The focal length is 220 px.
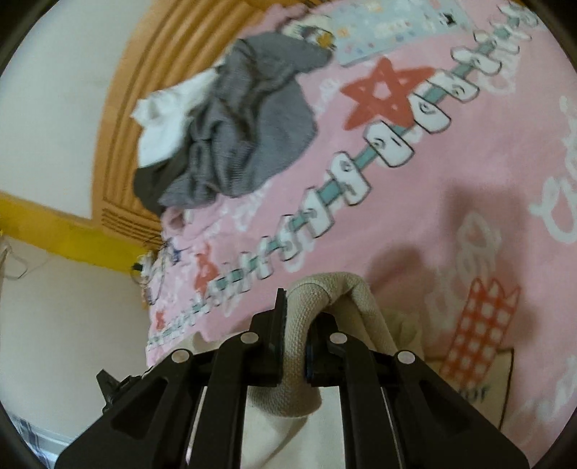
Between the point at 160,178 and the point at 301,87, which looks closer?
the point at 301,87

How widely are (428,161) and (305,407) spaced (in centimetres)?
22.7

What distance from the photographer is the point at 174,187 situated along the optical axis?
479 mm

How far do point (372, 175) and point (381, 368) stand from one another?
0.212 meters

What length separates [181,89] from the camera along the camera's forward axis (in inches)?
20.58

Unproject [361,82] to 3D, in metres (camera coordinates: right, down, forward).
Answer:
(0.110, -0.243, 0.268)

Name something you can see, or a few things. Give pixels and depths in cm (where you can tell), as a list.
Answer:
- wall (54, 90)
- grey knit garment (249, 137): 37.6 cm

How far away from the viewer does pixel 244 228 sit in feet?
1.375

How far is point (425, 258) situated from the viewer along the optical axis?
0.169 meters

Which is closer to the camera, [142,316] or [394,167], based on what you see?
[394,167]

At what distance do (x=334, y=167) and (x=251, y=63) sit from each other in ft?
1.172

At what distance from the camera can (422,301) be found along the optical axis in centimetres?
16.2

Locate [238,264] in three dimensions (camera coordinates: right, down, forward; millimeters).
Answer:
(-99, 51, 407)

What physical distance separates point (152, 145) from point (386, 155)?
66.2 cm

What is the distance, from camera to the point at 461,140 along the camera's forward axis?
0.152 m

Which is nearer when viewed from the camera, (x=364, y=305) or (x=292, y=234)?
(x=364, y=305)

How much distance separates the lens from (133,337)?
130.6cm

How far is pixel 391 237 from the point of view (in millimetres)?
200
